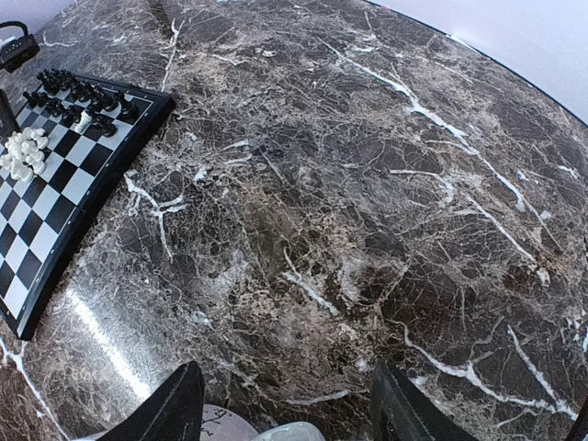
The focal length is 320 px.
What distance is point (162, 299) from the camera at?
I'd say 22.4 centimeters.
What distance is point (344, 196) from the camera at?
I'd say 24.1 centimeters.
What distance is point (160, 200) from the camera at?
I'd say 25.8 centimeters.
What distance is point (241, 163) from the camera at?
I'd say 26.3 centimeters.
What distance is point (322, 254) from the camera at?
I'd say 22.5 centimeters.
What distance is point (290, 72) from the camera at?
I'd say 30.1 centimeters.
